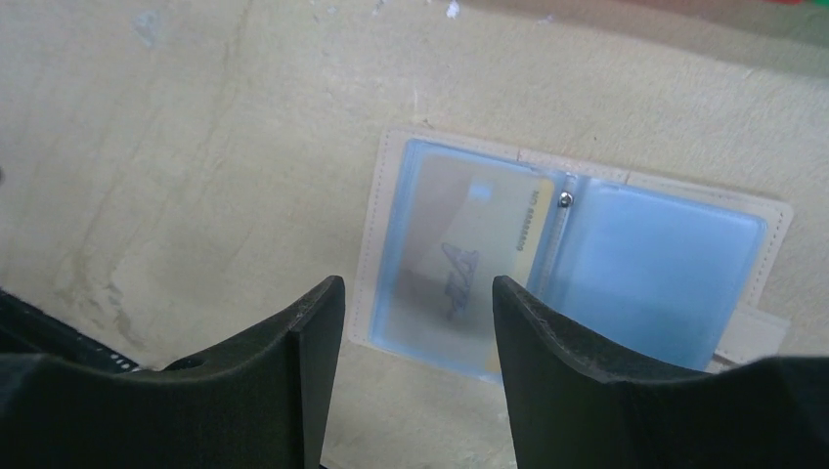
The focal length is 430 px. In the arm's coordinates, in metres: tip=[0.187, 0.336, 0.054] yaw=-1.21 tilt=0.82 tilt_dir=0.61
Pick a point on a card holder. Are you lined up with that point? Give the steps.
Card holder: pixel (632, 254)
Spot straight below the gripper: (442, 266)
Error right in the image: about 0.075 m
Error up in the image: about 0.009 m
Image right, in the arm's axes = (cos(yaw), sin(yaw)) = (cos(-1.21), sin(-1.21)) = (0.353, -0.936)
Image up, in the arm's axes = (-sin(yaw), cos(yaw)) = (0.936, 0.353)
Move = error right * image right + error up * image up = 0.075 * (0.353, -0.936) + 0.009 * (0.936, 0.353) = (0.035, -0.067) m
New position = tip + move = (0.187, 0.336) + (0.035, -0.067) = (0.222, 0.269) m
Length of the move = sqrt(0.035^2 + (-0.067)^2) = 0.076 m
Lined up (within 0.02 m)? 0.076 >= 0.02, so no
